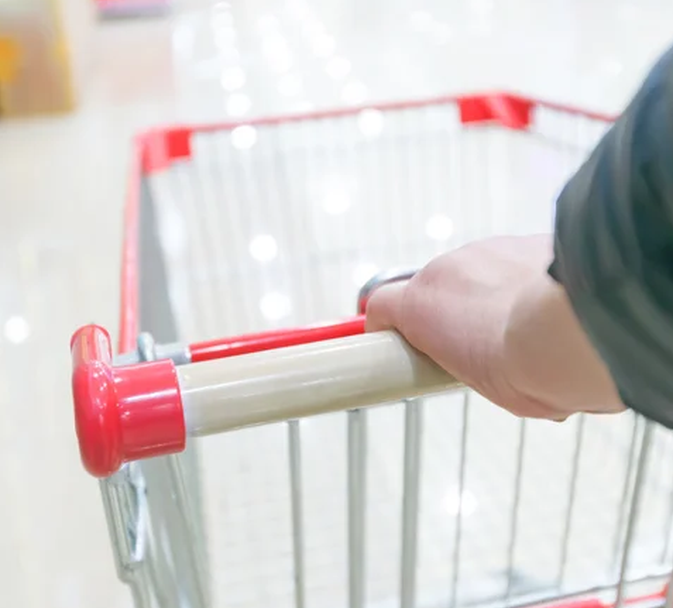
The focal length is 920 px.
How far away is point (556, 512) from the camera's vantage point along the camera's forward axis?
1.49m

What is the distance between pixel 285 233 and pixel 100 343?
75.3 inches

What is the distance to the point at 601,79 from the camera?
470 cm

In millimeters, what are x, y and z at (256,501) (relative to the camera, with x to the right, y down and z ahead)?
(-130, 319, 1497)

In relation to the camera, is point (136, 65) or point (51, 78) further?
point (136, 65)

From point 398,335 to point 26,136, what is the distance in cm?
409

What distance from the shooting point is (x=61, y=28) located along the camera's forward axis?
455 cm

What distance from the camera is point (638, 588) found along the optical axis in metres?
1.13

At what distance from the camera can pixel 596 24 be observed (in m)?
5.83

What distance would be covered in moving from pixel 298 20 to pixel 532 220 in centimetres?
477

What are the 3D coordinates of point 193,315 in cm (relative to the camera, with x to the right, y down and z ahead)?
(-29, 2, 184)

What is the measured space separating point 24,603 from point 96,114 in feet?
10.9

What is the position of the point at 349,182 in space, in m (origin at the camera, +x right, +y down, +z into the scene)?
(0.04, -0.41, 3.09)

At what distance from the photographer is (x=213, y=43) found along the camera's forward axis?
5915mm

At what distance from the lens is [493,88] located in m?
4.71

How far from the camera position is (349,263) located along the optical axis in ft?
6.62

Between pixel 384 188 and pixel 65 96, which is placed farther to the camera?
pixel 65 96

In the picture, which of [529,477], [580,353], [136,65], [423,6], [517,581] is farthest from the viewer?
[423,6]

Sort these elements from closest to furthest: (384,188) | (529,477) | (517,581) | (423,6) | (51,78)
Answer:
(517,581), (529,477), (384,188), (51,78), (423,6)

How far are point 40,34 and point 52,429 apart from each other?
3.03 m

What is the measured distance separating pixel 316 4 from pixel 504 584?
6.32 meters

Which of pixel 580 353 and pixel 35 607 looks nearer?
pixel 580 353

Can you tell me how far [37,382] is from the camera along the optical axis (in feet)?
7.68
